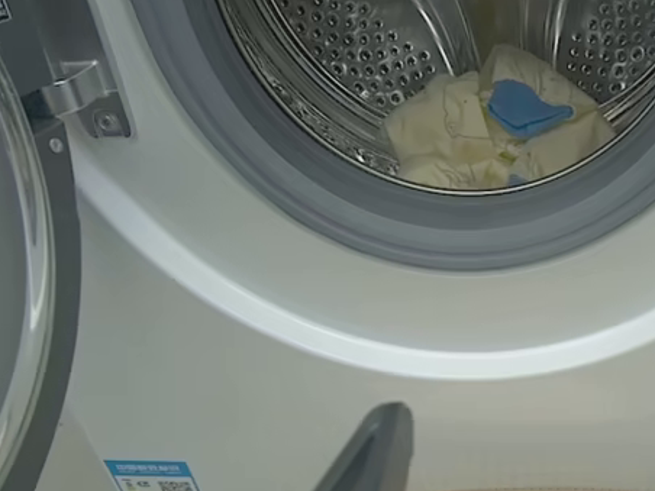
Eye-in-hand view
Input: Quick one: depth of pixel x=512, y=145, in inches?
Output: Depth: 24.7 inches.
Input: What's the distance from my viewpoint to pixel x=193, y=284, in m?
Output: Roughly 0.490 meters.
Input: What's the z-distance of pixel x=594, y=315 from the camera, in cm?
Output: Approximately 44.8 centimeters.
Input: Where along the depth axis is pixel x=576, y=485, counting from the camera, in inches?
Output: About 20.2 inches.
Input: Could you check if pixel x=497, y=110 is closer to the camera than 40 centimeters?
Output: No
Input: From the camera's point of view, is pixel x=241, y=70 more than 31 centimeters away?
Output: Yes
